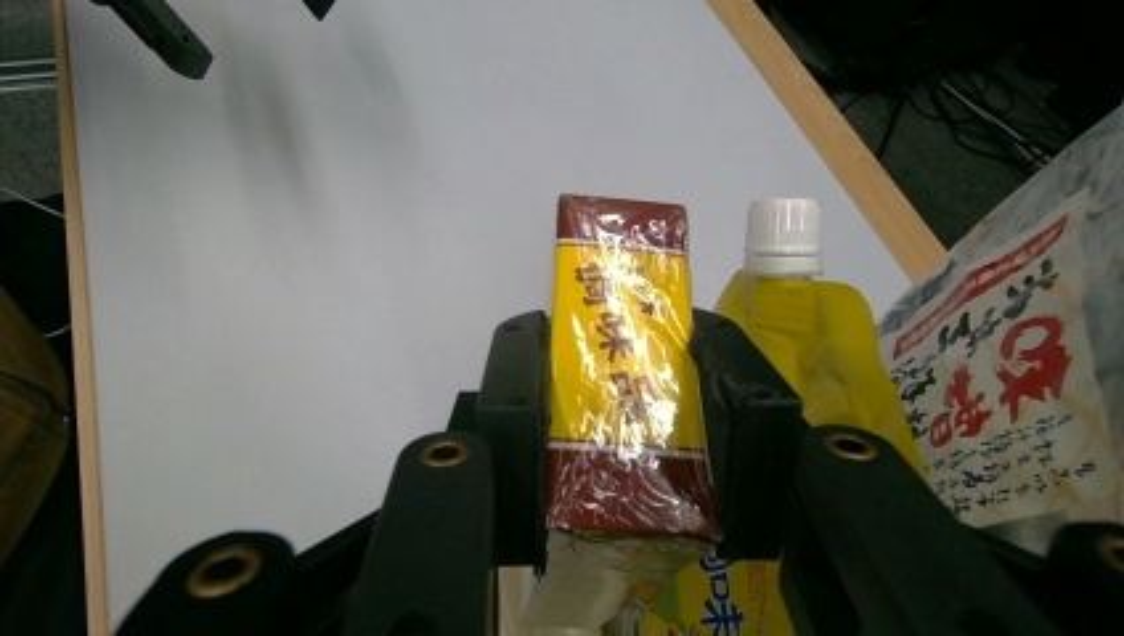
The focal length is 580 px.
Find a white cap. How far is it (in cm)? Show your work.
Location: (783, 234)
Edge pixels: (783, 200), (783, 274)
Size in pixels = 274 − 200 = 74 px
Actual size ≈ 2.0 cm
Distance from the camera = focal length × actual size / size in pixels = 580 × 2.0 / 74 = 15.7 cm
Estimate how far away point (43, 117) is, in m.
1.138
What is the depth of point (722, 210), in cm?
41.9
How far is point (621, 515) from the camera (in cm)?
8.0
